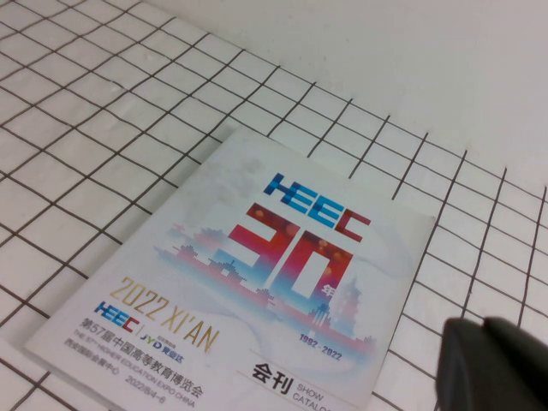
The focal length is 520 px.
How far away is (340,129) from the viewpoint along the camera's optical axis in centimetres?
60.0

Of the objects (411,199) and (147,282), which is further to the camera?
(411,199)

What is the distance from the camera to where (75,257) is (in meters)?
0.413

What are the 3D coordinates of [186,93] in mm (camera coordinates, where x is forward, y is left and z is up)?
(579, 96, 137)

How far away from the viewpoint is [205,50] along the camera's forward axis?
63.8cm

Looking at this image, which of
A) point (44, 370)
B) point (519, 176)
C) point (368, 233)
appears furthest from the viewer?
point (519, 176)

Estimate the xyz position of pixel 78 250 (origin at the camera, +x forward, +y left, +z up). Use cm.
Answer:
(41.8, 15.5, -2.7)

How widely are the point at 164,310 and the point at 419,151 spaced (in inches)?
14.41

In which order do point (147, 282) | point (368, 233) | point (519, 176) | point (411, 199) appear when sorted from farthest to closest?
point (519, 176) > point (411, 199) > point (368, 233) > point (147, 282)

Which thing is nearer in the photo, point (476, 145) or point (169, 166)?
point (169, 166)

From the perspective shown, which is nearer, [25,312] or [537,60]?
[25,312]

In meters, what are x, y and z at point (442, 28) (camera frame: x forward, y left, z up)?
(0.545, -0.177, 0.196)

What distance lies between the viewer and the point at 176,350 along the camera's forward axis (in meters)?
0.368

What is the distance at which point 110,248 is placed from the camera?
42.6cm

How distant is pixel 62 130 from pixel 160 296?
0.212 meters

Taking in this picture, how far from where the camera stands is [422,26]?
1.811 feet

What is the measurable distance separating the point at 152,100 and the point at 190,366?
1.010ft

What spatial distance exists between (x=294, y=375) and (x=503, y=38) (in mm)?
393

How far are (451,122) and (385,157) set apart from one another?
3.80 inches

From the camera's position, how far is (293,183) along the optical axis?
50.6 cm

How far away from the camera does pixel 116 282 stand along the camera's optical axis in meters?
0.393

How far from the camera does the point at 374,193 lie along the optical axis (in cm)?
52.4

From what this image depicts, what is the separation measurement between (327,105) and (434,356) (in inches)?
12.69
